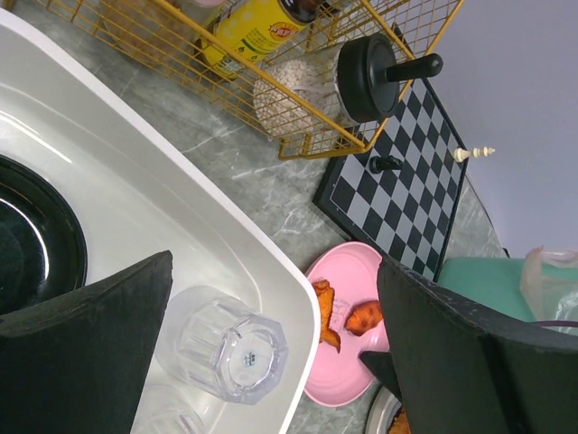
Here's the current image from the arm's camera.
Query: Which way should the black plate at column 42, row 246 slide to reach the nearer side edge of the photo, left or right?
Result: Left
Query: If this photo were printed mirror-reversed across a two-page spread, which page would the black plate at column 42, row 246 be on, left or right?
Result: Right
